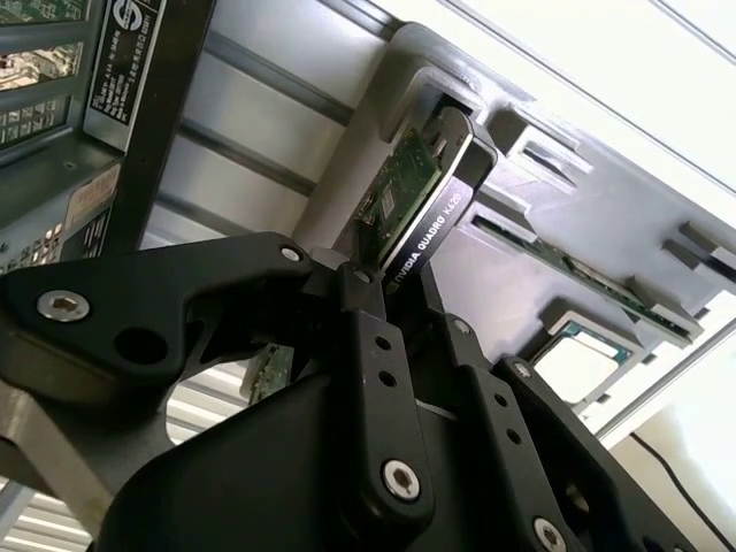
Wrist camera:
> Can you see whether the gpu at column 421, row 196 or the spot at pixel column 702, row 408 is farther from the camera? Format: JSON
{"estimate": "spot at pixel column 702, row 408"}
> Judge whether the spot at pixel column 96, row 332 lies more than 20cm away from the camera. Format: JSON
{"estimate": false}
> If you measured straight from the gpu at column 421, row 196 to the spot at pixel column 363, row 347 with a ruler, what would you get? Give it in cm. Format: JSON
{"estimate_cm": 6.1}
> How far away does the spot at pixel column 359, row 215 sit from the point where this was shot? Give it in cm. Format: JSON
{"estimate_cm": 16.6}
> I'm wondering how far the spot at pixel column 429, row 443 is from the spot at pixel column 359, row 215. Give it in cm. Format: JSON
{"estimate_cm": 10.1}
> which is nearer, the spot at pixel column 653, row 83 or the spot at pixel column 429, row 443
Format: JSON
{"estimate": "spot at pixel column 429, row 443"}
> How far does the camera sit from the spot at pixel column 496, row 470? Give it in cm. Format: JSON
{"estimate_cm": 7.3}
